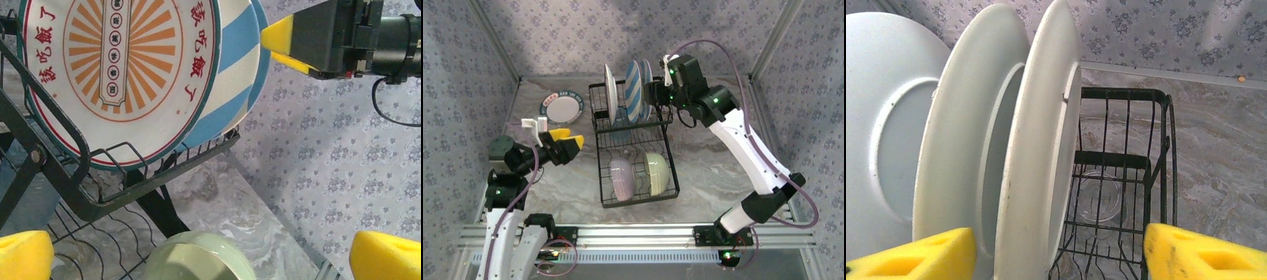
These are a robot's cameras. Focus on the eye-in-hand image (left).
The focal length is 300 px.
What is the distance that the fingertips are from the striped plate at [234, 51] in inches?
Approx. 9 inches
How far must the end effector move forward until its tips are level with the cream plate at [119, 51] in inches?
Approx. 7 inches
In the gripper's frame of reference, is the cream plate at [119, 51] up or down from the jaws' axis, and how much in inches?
Up: 1 inch
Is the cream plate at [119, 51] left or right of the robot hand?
Left
